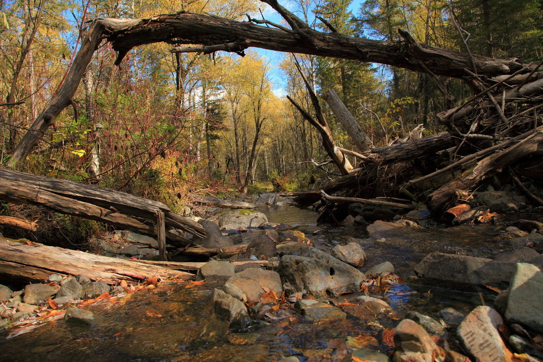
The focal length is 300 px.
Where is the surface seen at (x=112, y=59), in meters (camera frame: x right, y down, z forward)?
(-3.71, -2.85, 7.08)

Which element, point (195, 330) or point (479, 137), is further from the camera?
point (479, 137)

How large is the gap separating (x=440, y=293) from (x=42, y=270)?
4255 mm

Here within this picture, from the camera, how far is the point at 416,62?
546cm

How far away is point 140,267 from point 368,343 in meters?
2.96

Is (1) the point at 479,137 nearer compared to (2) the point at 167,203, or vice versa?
(1) the point at 479,137

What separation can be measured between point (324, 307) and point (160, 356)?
55.6 inches

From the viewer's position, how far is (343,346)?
2.10m

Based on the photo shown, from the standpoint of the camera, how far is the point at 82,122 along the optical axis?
4.93m

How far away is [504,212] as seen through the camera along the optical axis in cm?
563

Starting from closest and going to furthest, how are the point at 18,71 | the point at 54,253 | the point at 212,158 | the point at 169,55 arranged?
the point at 54,253, the point at 18,71, the point at 212,158, the point at 169,55

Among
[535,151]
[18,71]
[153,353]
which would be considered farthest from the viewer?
[535,151]

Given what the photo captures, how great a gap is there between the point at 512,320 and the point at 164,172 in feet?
21.7

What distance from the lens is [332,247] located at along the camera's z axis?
5.50 meters

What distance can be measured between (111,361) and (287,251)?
320 cm

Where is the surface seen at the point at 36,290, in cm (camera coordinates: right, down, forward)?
(-247, 116, 319)

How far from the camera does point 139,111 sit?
6785 mm

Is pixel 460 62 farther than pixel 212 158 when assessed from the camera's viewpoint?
No

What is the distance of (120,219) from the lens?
14.3ft

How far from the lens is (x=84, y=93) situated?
692 centimetres

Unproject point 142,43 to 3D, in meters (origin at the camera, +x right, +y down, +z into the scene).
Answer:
(-1.86, -1.98, 4.35)

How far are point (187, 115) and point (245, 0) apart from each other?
14882 millimetres

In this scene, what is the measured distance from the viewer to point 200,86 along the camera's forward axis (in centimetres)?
1914
